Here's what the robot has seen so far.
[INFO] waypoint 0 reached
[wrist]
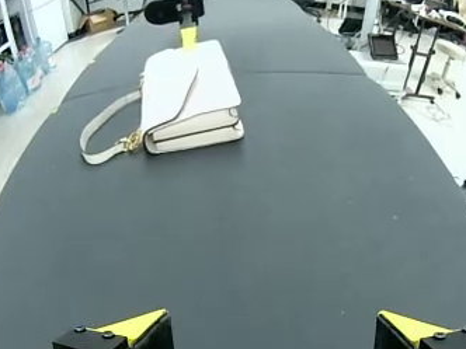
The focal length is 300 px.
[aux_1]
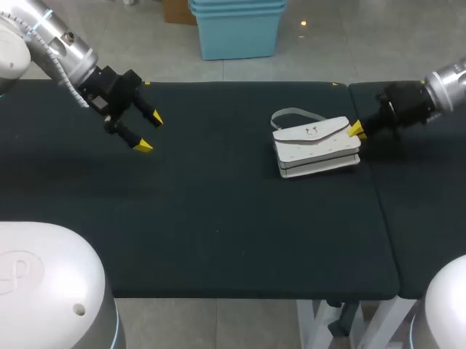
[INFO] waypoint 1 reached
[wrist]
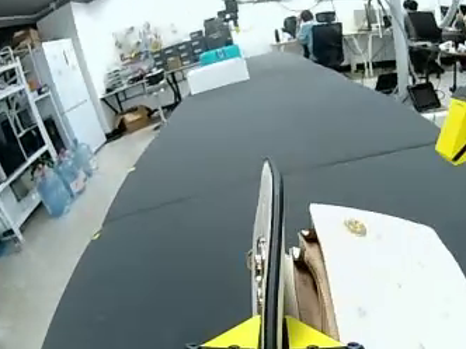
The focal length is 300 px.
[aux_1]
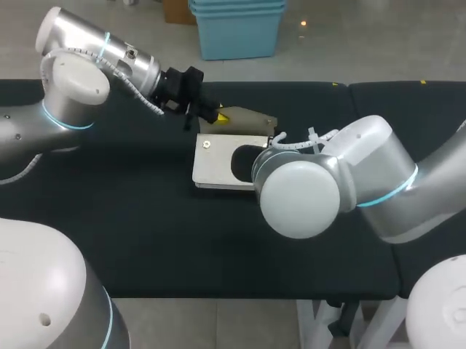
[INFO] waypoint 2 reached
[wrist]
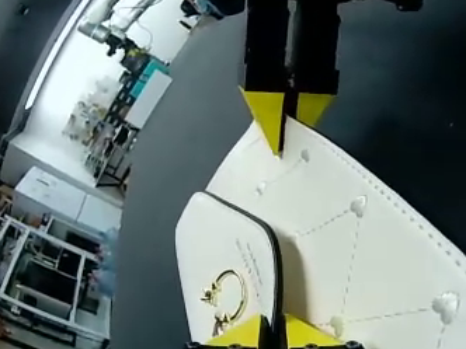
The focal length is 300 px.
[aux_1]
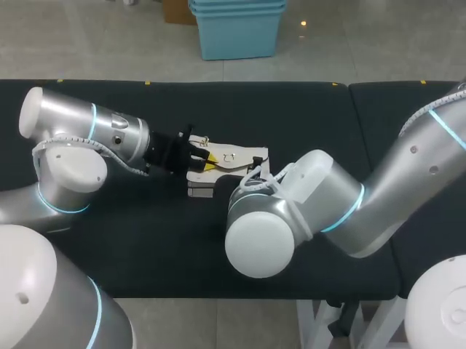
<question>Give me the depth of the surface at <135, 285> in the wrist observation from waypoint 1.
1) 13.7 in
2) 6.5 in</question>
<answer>1</answer>
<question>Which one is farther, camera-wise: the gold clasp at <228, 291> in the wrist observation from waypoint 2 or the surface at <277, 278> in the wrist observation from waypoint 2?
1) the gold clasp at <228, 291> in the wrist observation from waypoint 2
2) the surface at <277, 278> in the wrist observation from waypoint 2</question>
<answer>1</answer>
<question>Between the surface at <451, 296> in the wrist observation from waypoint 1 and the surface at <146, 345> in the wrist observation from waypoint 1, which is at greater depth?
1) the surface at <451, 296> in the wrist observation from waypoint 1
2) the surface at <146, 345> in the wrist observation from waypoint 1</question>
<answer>2</answer>
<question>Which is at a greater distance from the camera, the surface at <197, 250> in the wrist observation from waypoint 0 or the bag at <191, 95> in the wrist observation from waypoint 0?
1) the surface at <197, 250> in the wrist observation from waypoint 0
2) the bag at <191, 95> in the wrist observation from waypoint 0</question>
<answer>2</answer>
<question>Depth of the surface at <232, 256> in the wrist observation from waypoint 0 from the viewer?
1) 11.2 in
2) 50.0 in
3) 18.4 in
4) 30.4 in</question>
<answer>1</answer>
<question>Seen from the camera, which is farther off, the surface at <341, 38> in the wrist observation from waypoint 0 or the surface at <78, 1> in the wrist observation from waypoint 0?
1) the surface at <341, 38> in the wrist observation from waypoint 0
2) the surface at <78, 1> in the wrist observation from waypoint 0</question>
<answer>2</answer>
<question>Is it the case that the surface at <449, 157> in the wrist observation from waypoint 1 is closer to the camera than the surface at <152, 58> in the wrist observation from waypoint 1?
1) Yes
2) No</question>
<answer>1</answer>
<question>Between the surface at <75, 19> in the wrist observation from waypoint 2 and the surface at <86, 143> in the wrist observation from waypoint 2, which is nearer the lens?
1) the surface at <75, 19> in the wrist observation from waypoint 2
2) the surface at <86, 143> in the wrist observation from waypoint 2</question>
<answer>1</answer>
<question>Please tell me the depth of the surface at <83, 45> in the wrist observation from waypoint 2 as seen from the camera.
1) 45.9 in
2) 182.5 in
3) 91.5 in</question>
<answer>2</answer>
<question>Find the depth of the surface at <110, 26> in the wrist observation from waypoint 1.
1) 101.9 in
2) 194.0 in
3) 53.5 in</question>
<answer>2</answer>
